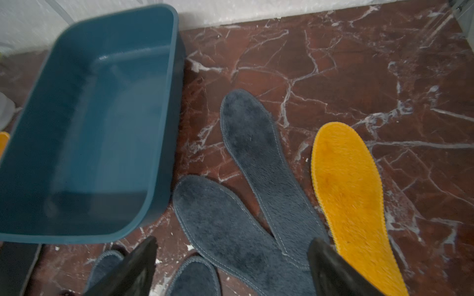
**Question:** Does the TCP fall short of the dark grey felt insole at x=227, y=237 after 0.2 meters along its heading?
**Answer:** no

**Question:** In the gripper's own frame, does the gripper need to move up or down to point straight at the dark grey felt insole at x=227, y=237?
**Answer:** down

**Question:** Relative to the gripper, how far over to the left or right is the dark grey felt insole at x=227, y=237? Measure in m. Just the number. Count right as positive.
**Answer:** -0.006

